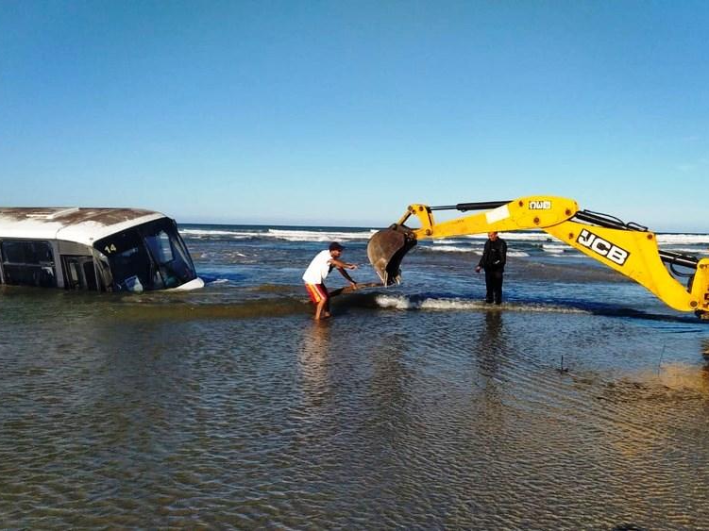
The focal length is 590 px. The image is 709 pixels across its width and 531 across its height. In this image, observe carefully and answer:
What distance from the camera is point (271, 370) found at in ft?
22.9

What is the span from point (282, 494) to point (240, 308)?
813 centimetres

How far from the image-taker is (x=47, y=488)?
382cm

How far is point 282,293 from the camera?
46.1 ft

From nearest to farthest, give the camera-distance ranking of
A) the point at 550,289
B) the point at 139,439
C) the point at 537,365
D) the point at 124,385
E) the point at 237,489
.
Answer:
the point at 237,489 → the point at 139,439 → the point at 124,385 → the point at 537,365 → the point at 550,289

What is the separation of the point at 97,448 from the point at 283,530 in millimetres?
1926

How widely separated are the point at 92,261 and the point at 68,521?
1077 cm

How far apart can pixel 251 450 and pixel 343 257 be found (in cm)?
2868

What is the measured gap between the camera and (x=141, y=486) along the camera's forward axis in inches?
152

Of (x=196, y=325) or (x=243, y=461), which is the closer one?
(x=243, y=461)

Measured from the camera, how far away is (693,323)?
36.8 feet

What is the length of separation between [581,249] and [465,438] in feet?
20.0

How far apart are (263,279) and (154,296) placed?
19.7 ft

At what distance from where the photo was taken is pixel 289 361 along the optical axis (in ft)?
24.3

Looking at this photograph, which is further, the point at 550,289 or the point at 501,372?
the point at 550,289

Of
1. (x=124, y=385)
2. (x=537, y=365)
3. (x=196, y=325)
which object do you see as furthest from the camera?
(x=196, y=325)

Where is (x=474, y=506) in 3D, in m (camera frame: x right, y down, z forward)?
(0.75, 1.50, 3.65)

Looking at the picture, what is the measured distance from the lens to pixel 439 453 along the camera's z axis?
451 cm

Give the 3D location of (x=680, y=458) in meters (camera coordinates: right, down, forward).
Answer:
(2.51, 1.49, 4.49)

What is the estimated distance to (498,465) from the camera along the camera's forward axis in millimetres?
4287

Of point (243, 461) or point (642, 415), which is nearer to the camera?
point (243, 461)

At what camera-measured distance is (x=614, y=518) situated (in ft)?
11.5

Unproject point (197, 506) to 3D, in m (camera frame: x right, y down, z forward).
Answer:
(-0.95, 1.46, 3.60)
